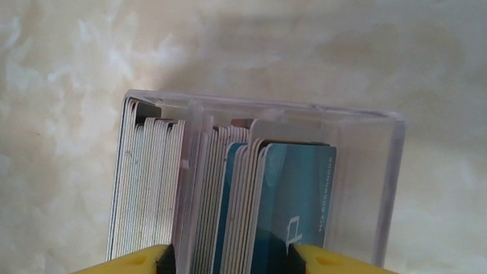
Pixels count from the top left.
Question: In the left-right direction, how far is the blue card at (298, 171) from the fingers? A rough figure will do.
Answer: right: 1 inch

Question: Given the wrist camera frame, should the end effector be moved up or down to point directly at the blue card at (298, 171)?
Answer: up

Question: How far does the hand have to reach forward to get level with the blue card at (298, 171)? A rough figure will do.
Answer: 1 inch

